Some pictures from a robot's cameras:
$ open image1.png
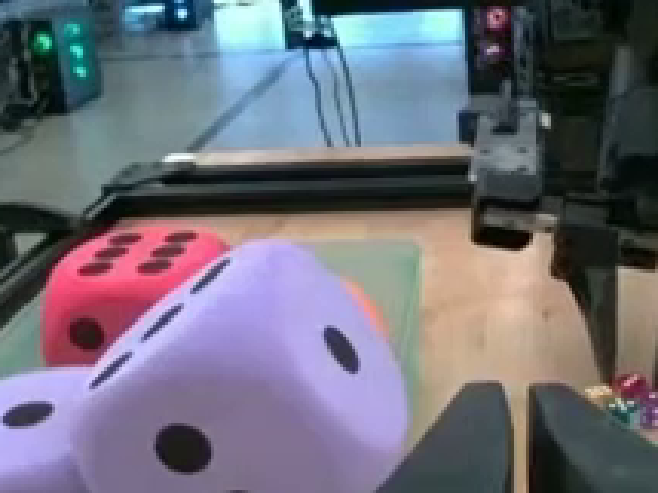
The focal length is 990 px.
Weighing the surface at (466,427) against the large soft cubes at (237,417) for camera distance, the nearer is the surface at (466,427).
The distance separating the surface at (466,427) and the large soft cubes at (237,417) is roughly 22.5 centimetres.
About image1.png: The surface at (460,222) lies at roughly 71.7 centimetres from the camera.
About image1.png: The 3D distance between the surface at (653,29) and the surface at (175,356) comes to 29.0 centimetres.
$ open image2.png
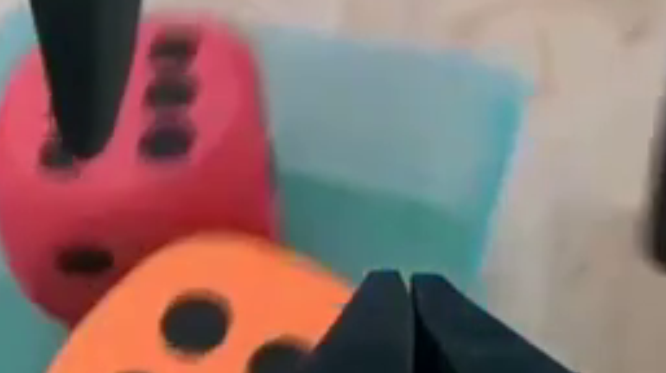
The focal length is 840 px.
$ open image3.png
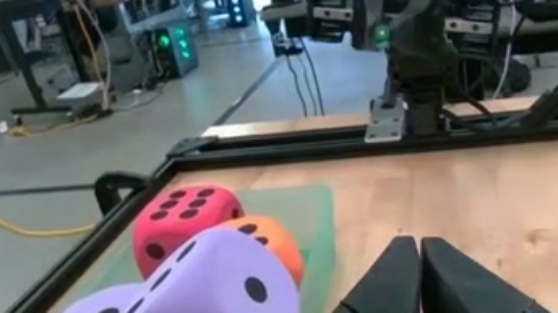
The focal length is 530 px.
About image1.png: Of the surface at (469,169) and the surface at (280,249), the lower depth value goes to the surface at (280,249).
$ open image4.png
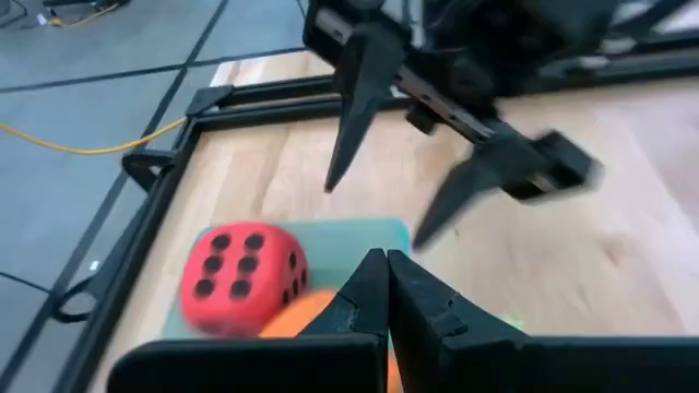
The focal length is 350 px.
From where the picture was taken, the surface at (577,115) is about 37.2 centimetres away.
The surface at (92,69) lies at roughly 232.2 centimetres from the camera.
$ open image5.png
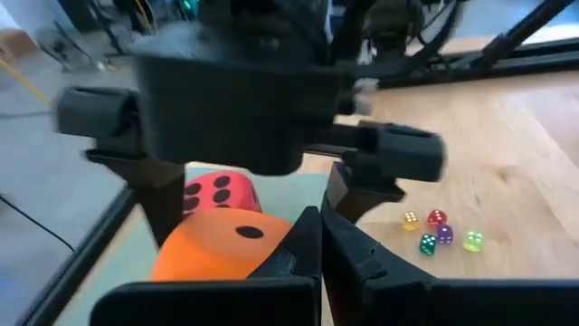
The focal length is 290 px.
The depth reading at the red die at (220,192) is 26.2 centimetres.
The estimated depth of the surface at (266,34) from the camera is 8.3 centimetres.
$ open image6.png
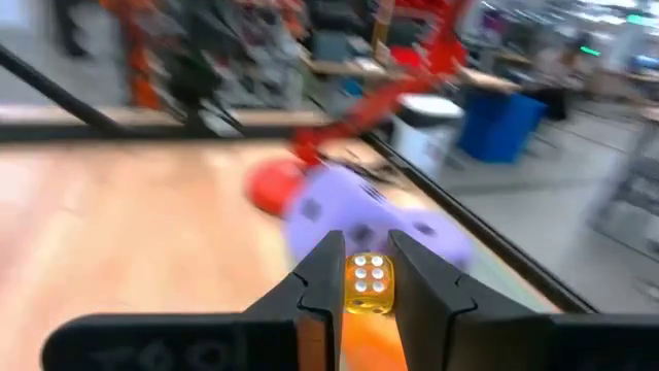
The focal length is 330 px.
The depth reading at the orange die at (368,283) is 9.1 centimetres.
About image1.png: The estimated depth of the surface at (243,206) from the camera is 78.8 centimetres.
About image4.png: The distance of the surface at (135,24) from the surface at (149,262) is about 297.5 centimetres.
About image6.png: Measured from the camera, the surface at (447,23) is 36.8 centimetres away.
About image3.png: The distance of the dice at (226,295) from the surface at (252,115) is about 309.3 centimetres.
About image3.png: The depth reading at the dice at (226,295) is 29.5 centimetres.
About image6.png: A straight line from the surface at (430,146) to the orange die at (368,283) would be 224.0 centimetres long.
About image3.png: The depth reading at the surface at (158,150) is 325.0 centimetres.
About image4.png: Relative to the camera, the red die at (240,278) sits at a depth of 23.7 centimetres.
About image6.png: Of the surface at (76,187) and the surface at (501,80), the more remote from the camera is the surface at (501,80).
